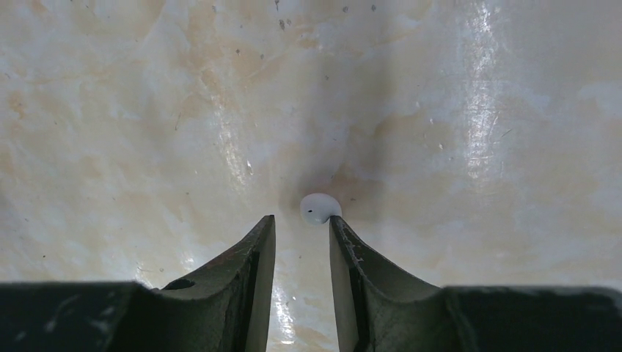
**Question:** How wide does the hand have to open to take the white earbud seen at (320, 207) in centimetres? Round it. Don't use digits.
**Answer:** two centimetres

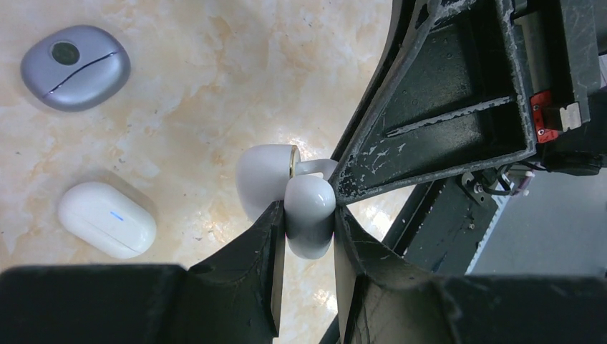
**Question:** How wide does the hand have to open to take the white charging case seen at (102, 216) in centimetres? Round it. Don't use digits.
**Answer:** four centimetres

